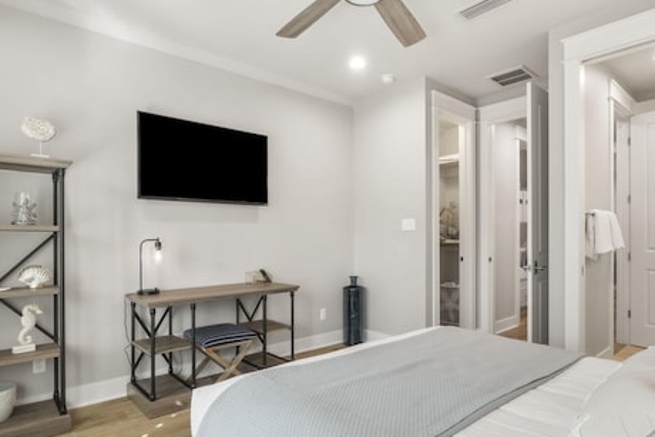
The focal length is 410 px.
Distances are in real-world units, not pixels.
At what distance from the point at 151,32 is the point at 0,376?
2545 millimetres

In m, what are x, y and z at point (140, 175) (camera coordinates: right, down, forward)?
(-1.38, -0.31, 3.14)

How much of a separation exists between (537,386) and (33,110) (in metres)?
3.28

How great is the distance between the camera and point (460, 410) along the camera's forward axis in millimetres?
1204

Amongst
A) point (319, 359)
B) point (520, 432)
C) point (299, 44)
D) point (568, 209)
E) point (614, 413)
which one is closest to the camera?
point (614, 413)

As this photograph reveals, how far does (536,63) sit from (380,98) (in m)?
1.48

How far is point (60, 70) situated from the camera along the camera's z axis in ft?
9.53

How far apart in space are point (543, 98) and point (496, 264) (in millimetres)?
2114

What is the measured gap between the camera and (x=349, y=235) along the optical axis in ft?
14.9

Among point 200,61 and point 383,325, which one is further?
point 383,325

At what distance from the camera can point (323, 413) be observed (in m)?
1.16

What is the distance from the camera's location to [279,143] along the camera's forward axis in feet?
13.2

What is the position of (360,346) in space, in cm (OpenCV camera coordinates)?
(17, 63, 197)

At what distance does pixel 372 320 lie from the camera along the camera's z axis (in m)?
4.33

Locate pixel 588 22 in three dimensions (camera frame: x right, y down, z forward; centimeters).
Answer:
(180, -134, 279)

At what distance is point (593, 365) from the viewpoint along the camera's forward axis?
1669 mm

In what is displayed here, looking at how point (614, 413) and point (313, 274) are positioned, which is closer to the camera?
point (614, 413)

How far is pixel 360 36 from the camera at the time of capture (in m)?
3.19

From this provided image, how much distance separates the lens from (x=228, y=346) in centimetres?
328

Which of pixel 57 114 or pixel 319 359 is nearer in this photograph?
pixel 319 359

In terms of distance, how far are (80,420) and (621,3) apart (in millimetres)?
4402

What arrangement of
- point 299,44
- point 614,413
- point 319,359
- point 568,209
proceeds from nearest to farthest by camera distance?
point 614,413
point 319,359
point 568,209
point 299,44

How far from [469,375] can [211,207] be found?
266 centimetres
